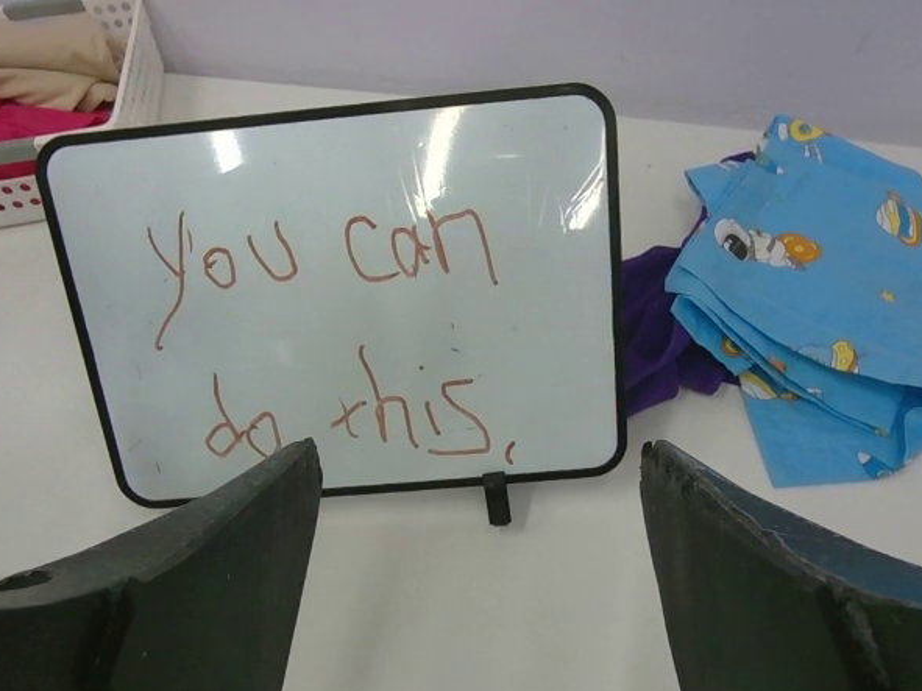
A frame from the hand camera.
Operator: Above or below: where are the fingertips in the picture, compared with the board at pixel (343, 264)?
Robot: Below
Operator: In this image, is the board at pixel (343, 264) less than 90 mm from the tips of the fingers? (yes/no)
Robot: No
